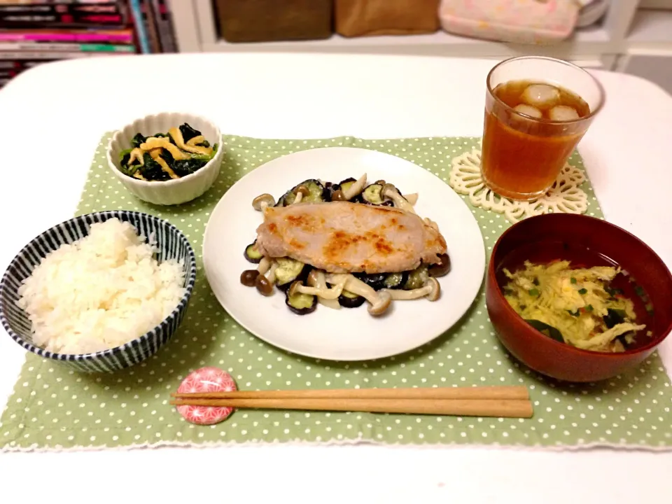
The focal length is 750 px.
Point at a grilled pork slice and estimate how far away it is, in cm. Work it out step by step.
Position in the image: (349, 236)
Opposite edges: (257, 229), (444, 245)
Size in the image = √((444 - 257)² + (245 - 229)²) = 188 px
True size ≈ 13.4 cm
Depth = focal length · true size / size in the image = 750 · 13.4 / 188 = 53.5 cm
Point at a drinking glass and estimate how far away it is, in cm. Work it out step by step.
Position in the image: (527, 136)
Opposite edges: (503, 194), (561, 60)
Size in the image = √((561 - 503)² + (194 - 60)²) = 146 px
True size ≈ 11.6 cm
Depth = focal length · true size / size in the image = 750 · 11.6 / 146 = 59.6 cm
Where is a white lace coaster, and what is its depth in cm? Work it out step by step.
Position in the image: (513, 208)
Opposite edges: (449, 180), (587, 201)
Size in the image = √((587 - 449)² + (201 - 180)²) = 140 px
True size ≈ 11.5 cm
Depth = focal length · true size / size in the image = 750 · 11.5 / 140 = 61.6 cm
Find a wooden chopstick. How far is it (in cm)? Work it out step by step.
Position in the image: (383, 406)
Opposite edges: (173, 403), (531, 409)
Size in the image = √((531 - 173)² + (409 - 403)²) = 358 px
True size ≈ 22.8 cm
Depth = focal length · true size / size in the image = 750 · 22.8 / 358 = 47.8 cm
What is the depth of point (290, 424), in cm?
47.7
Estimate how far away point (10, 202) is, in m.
0.605
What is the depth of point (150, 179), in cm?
58.8
